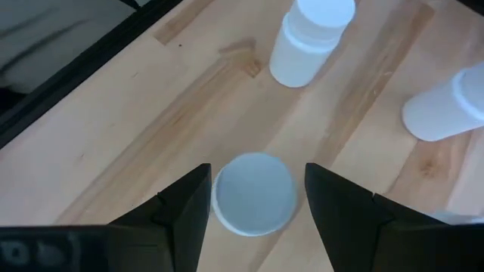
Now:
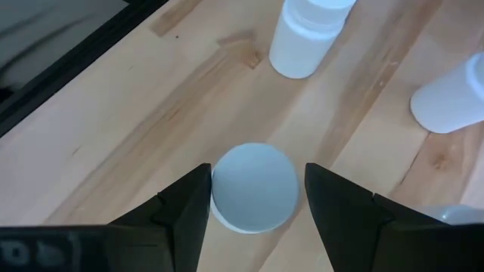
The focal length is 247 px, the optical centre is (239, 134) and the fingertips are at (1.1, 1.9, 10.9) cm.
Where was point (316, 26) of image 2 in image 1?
[313, 40]
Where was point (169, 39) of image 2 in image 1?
[172, 47]
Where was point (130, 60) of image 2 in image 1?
[135, 67]
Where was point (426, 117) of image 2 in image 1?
[416, 125]
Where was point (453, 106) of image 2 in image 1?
[441, 116]
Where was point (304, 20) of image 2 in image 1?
[302, 36]
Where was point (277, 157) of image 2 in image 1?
[275, 164]
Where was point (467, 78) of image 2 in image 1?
[453, 93]
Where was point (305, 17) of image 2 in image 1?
[304, 33]
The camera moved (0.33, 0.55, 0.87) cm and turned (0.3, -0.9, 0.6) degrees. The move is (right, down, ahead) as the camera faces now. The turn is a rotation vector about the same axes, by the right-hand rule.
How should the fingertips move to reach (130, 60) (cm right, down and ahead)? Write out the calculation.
In image 1: (135, 67)
Lens distortion: small, but the parallax is too slight for a reliable depth
Depth by eye ~ 19.0 cm
Right of the camera ~ -8.5 cm
Down from the camera ~ -5.8 cm
From the fingertips = (right, down, depth) - fingertips = (-8.5, -5.8, 19.0) - (1.1, 1.9, 10.9) = (-9.6, -7.7, 8.1) cm
Would closing now pinch that exact spot? no
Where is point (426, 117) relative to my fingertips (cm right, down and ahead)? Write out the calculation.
In image 1: (416, 125)
Lens distortion: small
Corrected for the turn = (416, 125) rotated by (-0.3, 0.9, -0.6) degrees = (422, 124)
Shift in y = 124 - 117 = 7 px, too small to triangulate
Depth by eye ~ 18.2 cm
Right of the camera ~ 14.0 cm
Down from the camera ~ -1.3 cm
From the fingertips = (right, down, depth) - fingertips = (14.0, -1.3, 18.2) - (1.1, 1.9, 10.9) = (12.9, -3.2, 7.3) cm
Would closing now pinch that exact spot? no
